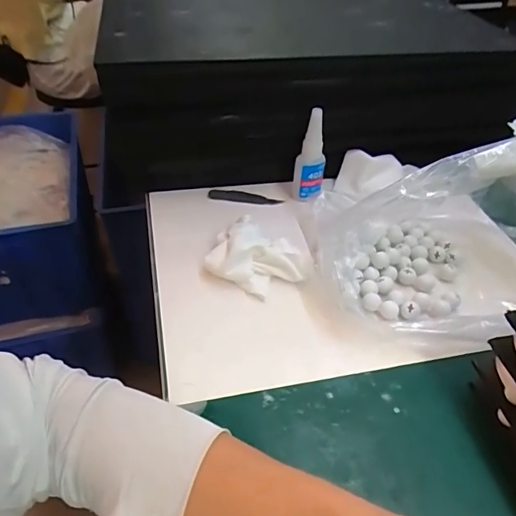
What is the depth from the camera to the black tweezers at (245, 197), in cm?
53.0
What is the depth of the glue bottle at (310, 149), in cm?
51.5
